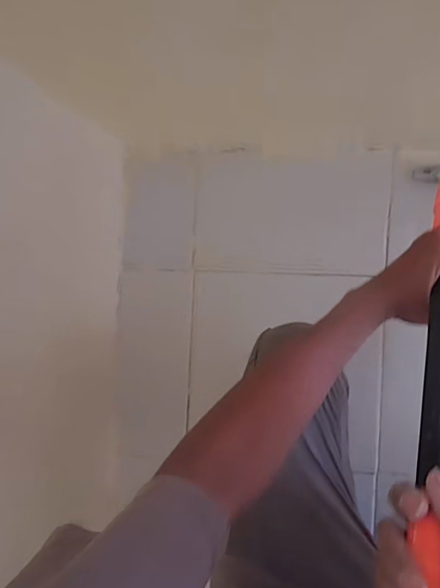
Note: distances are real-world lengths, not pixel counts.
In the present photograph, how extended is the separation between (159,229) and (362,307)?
0.43m

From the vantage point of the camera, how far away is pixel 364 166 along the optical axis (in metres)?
0.70

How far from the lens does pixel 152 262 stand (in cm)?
77.7

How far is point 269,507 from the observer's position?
46.2cm

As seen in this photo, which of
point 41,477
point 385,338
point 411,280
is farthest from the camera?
point 41,477

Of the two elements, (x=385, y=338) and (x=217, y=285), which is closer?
(x=385, y=338)

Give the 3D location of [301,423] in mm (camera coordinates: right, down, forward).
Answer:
(78, 119, 406)

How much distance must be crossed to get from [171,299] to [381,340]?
1.136ft

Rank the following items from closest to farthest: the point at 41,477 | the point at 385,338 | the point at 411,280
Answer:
1. the point at 411,280
2. the point at 385,338
3. the point at 41,477

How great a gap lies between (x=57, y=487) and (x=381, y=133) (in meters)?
0.75

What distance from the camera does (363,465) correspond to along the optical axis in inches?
25.69

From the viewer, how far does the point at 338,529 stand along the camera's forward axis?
1.416 ft

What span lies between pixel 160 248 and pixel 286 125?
0.28m

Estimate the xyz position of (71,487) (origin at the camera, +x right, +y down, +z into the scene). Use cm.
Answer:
(-23.1, 31.6, 77.5)

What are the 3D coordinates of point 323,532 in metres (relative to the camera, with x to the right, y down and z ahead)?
(0.106, 0.241, 0.433)

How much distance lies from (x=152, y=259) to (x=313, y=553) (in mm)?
507

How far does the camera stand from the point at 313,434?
49.3cm

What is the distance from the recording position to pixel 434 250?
43.0 cm

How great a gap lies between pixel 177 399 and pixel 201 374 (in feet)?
0.18

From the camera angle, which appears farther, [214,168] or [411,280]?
[214,168]

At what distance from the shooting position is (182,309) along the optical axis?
0.77m

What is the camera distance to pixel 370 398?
26.42 inches
